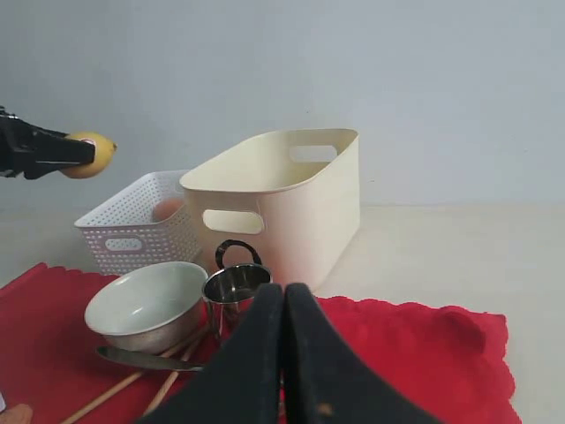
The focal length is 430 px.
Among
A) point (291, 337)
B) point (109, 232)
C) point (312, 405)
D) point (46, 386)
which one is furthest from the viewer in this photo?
point (109, 232)

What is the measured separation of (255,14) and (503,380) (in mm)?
504

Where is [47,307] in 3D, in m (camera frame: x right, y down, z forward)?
(-0.275, 0.140, 0.516)

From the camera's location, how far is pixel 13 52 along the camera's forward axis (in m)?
0.722

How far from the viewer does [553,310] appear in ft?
1.330

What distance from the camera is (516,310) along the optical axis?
41.3 cm

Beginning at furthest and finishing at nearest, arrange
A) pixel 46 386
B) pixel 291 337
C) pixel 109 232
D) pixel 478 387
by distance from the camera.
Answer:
1. pixel 109 232
2. pixel 46 386
3. pixel 478 387
4. pixel 291 337

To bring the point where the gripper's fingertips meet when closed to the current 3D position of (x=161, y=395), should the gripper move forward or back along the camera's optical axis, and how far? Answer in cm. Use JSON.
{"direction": "forward", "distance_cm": 23.4}

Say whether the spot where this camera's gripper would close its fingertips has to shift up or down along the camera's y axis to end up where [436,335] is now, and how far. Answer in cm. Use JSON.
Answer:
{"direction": "down", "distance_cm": 8.8}

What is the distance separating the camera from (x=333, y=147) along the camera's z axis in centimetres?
59.3

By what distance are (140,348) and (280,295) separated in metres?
0.318

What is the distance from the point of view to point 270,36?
60.0 cm

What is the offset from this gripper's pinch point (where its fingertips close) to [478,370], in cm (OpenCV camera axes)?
(14.5, 10.1, 20.1)

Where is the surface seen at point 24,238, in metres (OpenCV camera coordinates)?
(-0.445, 0.086, 0.760)

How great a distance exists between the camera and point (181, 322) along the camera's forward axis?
38.3 cm

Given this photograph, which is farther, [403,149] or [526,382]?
[403,149]

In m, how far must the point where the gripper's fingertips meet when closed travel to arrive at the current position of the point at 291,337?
0.030

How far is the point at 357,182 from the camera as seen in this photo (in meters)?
0.557

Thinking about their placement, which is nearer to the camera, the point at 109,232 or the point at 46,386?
the point at 46,386

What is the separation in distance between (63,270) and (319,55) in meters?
0.453

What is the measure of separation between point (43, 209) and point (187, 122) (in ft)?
1.271

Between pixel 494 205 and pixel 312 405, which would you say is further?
pixel 494 205

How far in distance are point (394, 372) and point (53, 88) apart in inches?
27.02

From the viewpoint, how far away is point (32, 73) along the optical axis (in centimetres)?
73.2

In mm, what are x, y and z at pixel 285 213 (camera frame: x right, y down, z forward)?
(4, 23, 417)

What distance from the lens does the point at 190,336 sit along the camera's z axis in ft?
1.303
